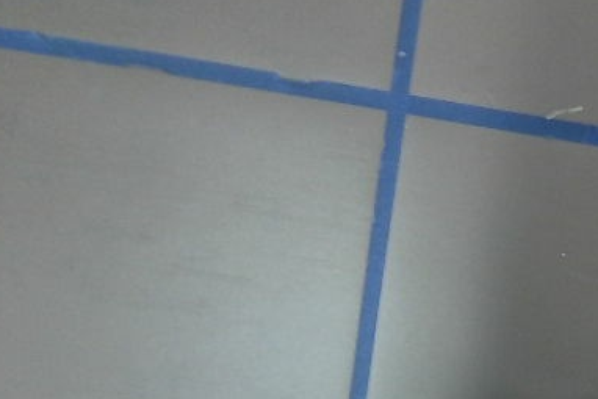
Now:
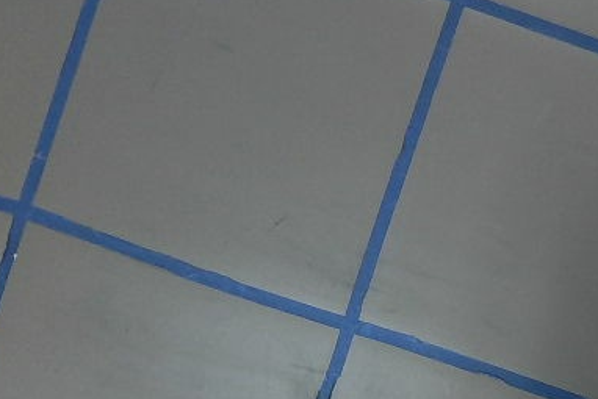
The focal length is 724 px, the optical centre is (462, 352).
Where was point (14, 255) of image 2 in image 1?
out of view
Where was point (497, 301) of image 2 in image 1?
out of view
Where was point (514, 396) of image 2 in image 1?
[181, 89]
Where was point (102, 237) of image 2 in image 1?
out of view
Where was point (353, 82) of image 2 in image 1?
out of view
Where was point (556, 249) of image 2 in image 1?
out of view
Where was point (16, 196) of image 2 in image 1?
out of view
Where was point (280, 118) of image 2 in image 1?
out of view
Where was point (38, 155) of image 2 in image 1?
out of view
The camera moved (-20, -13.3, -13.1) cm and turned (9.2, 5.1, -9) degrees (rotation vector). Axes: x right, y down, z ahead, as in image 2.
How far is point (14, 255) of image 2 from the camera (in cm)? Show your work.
Match in image 1: out of view, so can't triangulate
Depth by eye ≈ 50.9 cm
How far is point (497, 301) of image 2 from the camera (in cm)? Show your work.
Match in image 1: out of view, so can't triangulate
Depth by eye ≈ 51.3 cm
